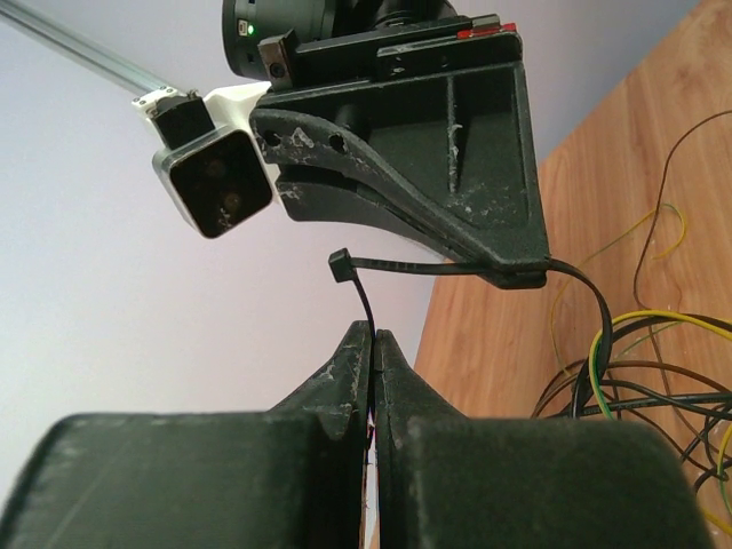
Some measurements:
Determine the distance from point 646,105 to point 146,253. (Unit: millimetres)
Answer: 688 mm.
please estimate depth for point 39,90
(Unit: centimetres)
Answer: 75.9 cm.
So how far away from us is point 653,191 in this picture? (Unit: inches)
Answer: 15.5 in.
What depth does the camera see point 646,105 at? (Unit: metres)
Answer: 0.469 m.
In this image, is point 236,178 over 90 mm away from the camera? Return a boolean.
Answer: True
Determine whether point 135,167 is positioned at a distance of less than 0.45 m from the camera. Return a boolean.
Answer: False
